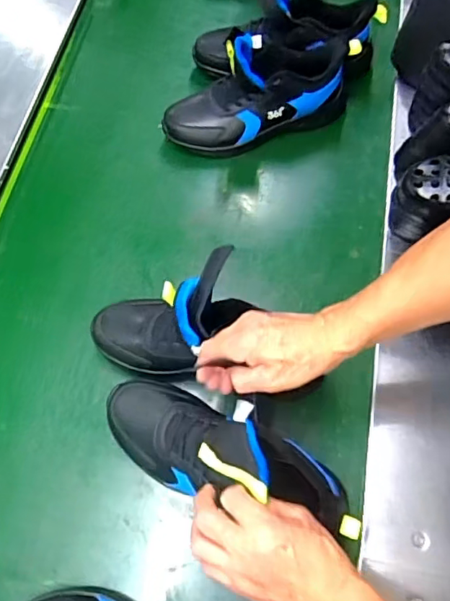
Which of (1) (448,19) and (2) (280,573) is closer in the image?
(2) (280,573)

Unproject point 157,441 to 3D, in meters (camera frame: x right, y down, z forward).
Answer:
(-0.076, 0.153, 0.571)

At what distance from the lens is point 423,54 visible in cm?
74.8

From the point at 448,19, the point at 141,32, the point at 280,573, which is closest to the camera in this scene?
the point at 280,573

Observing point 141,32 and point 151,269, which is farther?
point 141,32

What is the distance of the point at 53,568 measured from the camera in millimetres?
593

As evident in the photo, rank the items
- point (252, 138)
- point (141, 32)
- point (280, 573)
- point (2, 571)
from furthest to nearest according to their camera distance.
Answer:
point (141, 32)
point (252, 138)
point (2, 571)
point (280, 573)

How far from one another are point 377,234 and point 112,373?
0.409 metres

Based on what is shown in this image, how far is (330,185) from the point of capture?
78.8cm

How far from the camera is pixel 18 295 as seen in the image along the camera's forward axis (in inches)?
28.70

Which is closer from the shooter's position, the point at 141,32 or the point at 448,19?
the point at 448,19

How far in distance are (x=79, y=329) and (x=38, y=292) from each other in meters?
0.088

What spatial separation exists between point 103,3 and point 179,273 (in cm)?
63.8

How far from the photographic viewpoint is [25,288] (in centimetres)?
73.4

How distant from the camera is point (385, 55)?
2.821 feet

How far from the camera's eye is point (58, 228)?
0.775m

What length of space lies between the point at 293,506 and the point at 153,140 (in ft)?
2.023

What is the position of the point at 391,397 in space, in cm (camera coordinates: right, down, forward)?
(24.2, 13.9, 78.9)

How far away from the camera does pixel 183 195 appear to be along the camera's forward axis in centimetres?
80.2

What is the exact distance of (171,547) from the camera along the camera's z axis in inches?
23.53

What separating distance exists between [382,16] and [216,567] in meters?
0.765

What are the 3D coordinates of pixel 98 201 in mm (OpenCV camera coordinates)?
(-201, -157, 794)

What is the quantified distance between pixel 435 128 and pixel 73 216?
1.706 feet
